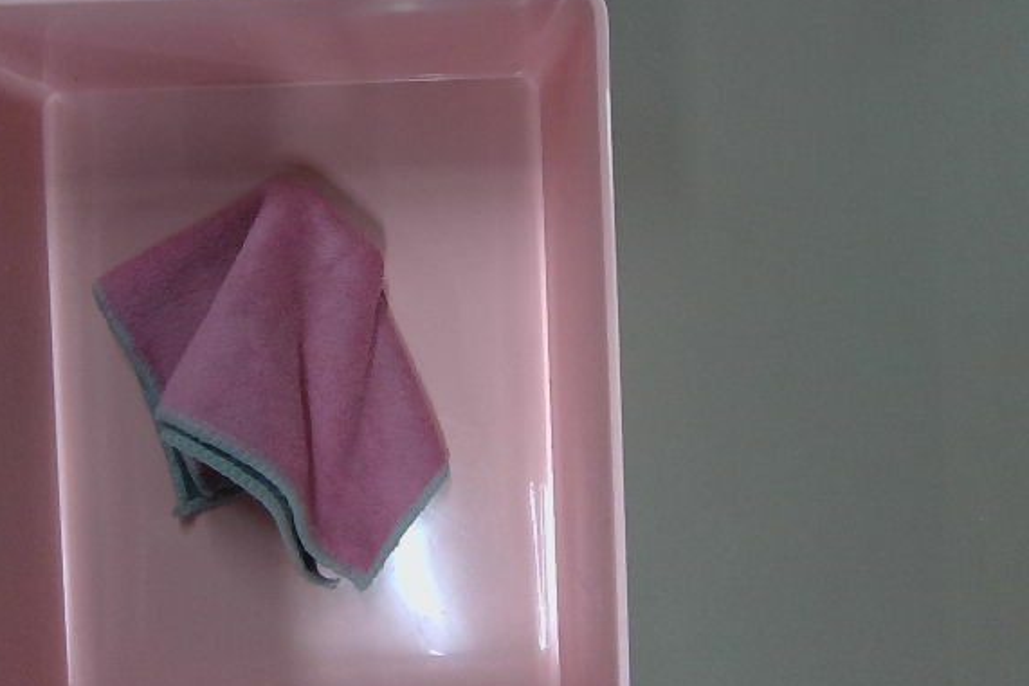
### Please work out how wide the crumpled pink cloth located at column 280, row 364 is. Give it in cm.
It's about 11.1cm across.

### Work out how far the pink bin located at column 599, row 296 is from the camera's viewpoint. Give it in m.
Approximately 0.286m.

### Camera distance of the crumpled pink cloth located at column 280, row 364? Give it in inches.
About 12.9in from the camera.

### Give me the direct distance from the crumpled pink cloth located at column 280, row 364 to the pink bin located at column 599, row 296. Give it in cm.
I'd say 12.8cm.

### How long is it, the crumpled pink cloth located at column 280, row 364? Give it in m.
0.174m end to end.

